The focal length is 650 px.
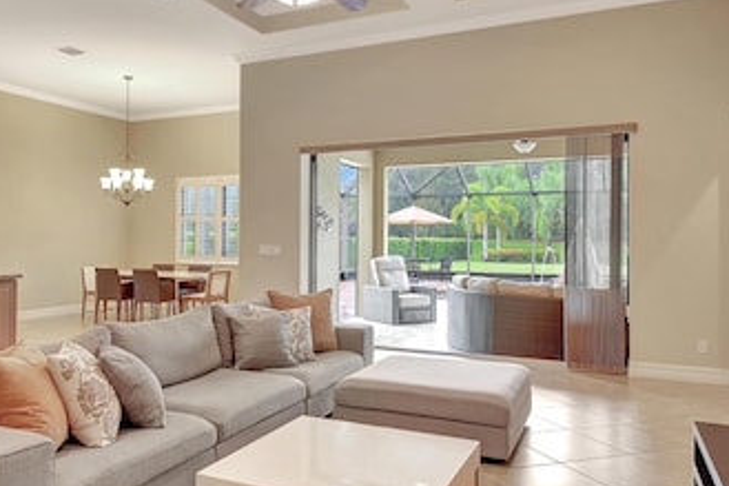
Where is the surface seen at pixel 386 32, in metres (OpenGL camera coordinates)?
(0.21, 2.23, -6.87)

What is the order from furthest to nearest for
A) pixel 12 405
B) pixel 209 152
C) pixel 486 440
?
pixel 209 152 → pixel 486 440 → pixel 12 405

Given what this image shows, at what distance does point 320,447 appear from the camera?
9.76 feet

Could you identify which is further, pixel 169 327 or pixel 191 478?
pixel 169 327

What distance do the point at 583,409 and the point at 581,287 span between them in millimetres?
1689

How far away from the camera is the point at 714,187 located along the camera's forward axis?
5925 millimetres

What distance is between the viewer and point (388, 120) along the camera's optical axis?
702 cm

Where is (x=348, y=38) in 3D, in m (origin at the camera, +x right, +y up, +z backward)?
(-0.19, 2.23, -7.04)

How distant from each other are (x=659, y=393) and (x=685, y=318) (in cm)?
82

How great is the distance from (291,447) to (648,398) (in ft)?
11.9

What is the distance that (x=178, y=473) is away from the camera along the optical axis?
3.01 meters

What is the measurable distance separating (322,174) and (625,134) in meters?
3.52

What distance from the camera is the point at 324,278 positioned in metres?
8.12

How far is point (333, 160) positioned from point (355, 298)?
8.89 feet

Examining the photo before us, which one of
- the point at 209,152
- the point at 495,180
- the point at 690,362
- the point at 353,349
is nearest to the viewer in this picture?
the point at 353,349

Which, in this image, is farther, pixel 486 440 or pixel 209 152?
pixel 209 152

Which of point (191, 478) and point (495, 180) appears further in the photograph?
point (495, 180)

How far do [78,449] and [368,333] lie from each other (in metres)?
2.87

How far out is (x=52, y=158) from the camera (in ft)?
32.2

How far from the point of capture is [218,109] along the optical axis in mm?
10648

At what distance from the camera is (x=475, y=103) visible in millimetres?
6647

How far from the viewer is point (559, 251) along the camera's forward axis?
1296cm

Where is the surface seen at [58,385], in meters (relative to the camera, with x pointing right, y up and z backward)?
(-1.33, -0.61, -2.70)
